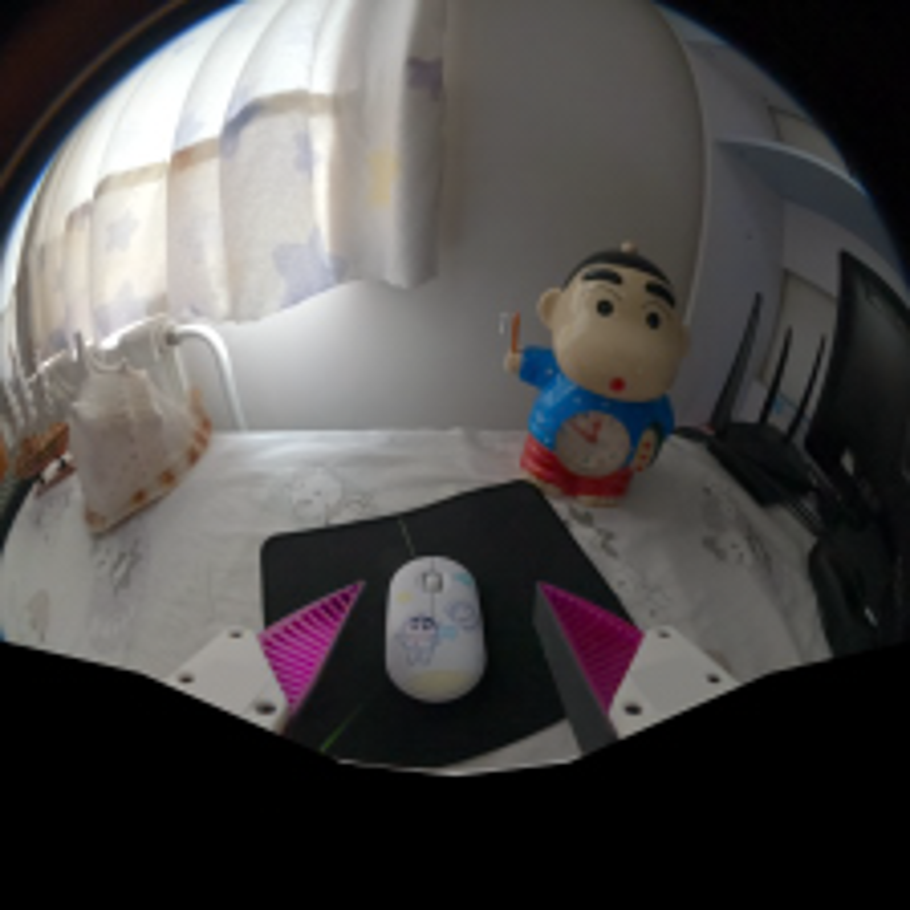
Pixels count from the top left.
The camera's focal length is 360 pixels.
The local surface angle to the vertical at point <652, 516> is 90 degrees.
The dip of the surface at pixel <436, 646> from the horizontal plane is 4 degrees.
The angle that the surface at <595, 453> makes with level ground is 87 degrees.
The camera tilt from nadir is 51 degrees.
